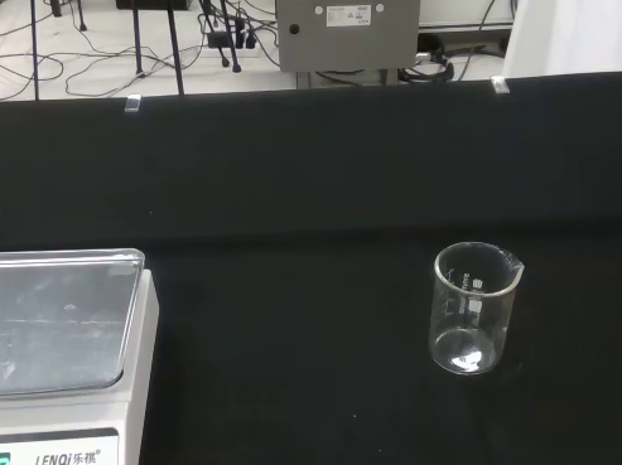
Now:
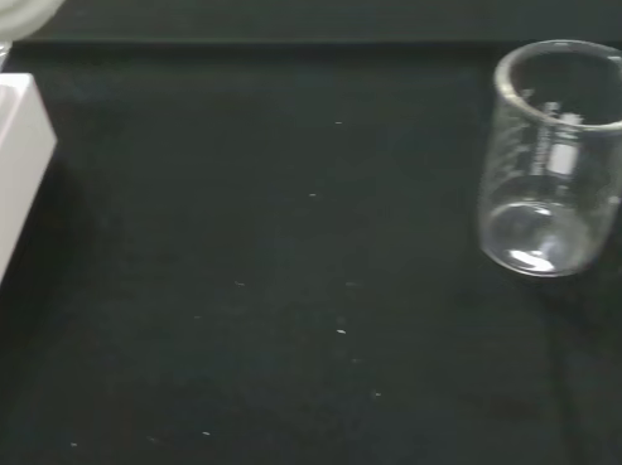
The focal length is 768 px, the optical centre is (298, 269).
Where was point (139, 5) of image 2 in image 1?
[190, 204]
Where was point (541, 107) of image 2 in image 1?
[459, 279]
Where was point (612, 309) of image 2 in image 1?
[511, 392]
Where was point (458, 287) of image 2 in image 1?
[421, 385]
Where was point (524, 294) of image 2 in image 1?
[460, 386]
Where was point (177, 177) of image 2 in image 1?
[238, 324]
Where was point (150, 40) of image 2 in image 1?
[203, 230]
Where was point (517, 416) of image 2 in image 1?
[461, 458]
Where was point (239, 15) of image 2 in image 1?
[259, 208]
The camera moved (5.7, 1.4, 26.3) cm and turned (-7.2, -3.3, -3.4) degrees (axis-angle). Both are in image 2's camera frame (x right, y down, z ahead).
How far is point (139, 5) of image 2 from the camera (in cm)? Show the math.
Match in image 1: (190, 204)
Lens distortion: small
Without the rotation = (190, 204) rotated by (7.2, 3.3, 3.4) degrees = (240, 101)
Parallax in x = 240 − 139 = 101 px
Pixels from centre = 240 − 298 = -58 px
Depth = (focal length × move right − pixels from centre × move ahead) / parallax = (768 × 5.7 − (-58) × 26.3) / 101 = (4377.6 − (-1525.4)) / 101 = 5903 / 101 = 58.4 cm
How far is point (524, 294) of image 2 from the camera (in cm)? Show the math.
Match in image 1: (460, 386)
Lens distortion: small
Without the rotation = (460, 386) rotated by (7.2, 3.3, 3.4) degrees = (500, 300)
Parallax in x = 500 − 524 = -24 px
Pixels from centre = 500 − 298 = 202 px
Depth = (focal length × move right − pixels from centre × move ahead) / parallax = (768 × 5.7 − 202 × 26.3) / (-24) = (4377.6 − 5312.6) / (-24) = -935 / (-24) = 39.0 cm
